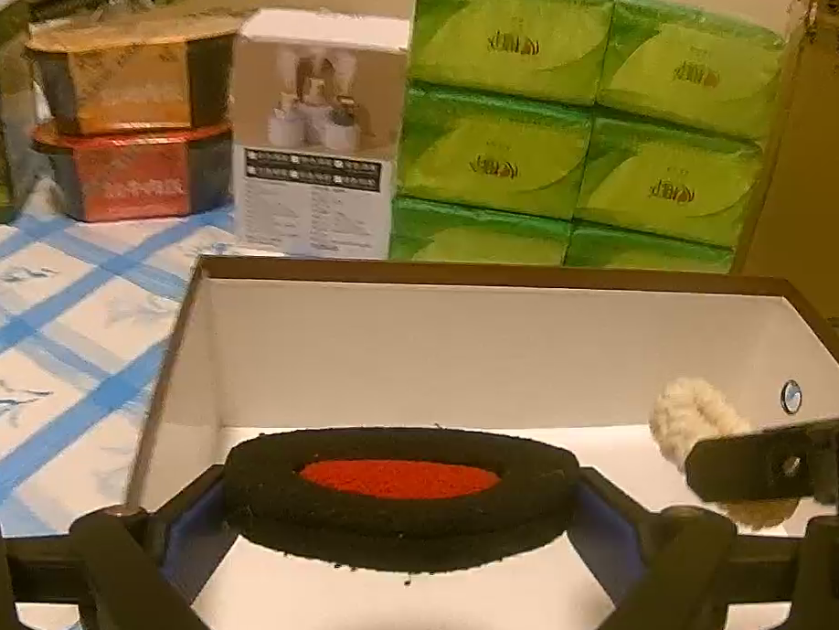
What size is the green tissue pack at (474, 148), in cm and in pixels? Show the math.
Actual span ~ 12.9 cm
Opposite edges: (401, 138), (583, 165)
Span in the image = sqrt((583 - 401)**2 + (165 - 138)**2) = 184 px
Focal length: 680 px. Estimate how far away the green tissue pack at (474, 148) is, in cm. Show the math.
Depth = focal length * actual span / span in the image = 680 * 12.9 / 184 = 47.7 cm
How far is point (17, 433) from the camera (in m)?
0.364
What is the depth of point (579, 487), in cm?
14.0
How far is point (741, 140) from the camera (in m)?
0.435
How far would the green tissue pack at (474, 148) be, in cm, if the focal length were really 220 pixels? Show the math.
Depth = focal length * actual span / span in the image = 220 * 12.9 / 184 = 15.4 cm
